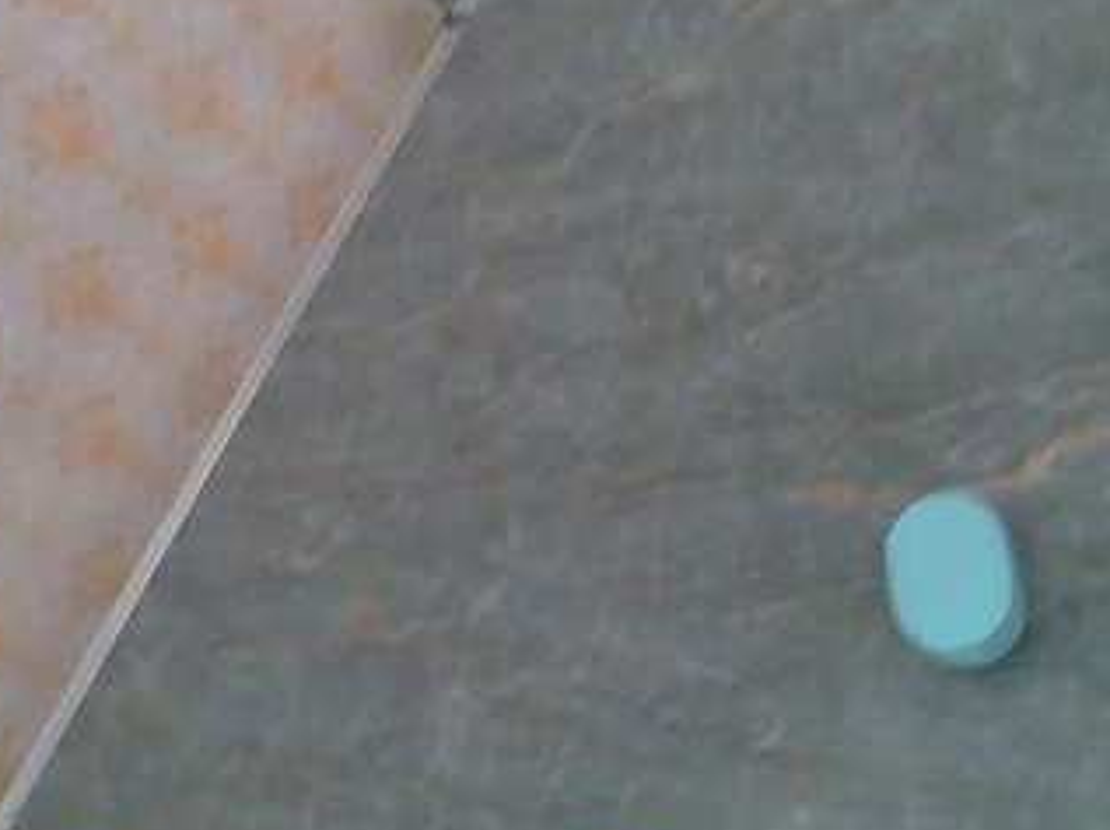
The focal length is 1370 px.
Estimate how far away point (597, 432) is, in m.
0.637
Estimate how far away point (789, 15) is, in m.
0.692
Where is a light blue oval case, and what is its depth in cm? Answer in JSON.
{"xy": [950, 551], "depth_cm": 47.4}
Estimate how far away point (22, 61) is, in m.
0.792
